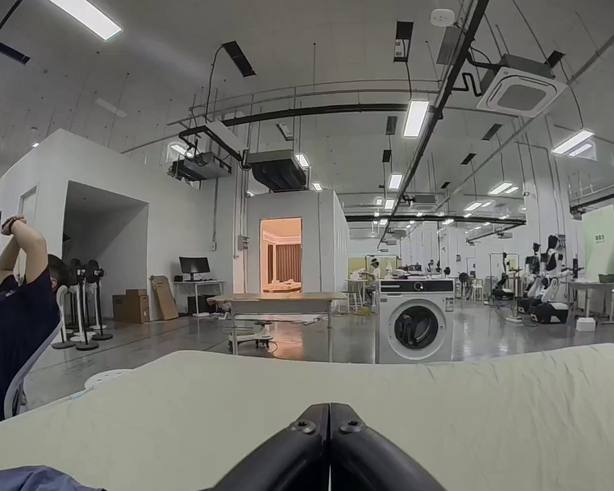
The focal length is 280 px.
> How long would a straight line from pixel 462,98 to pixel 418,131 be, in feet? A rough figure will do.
~9 ft
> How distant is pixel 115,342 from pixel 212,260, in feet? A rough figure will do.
~12 ft
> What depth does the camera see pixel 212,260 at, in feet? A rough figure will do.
~23 ft
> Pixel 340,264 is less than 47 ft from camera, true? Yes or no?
Yes
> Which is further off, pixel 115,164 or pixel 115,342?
Pixel 115,164
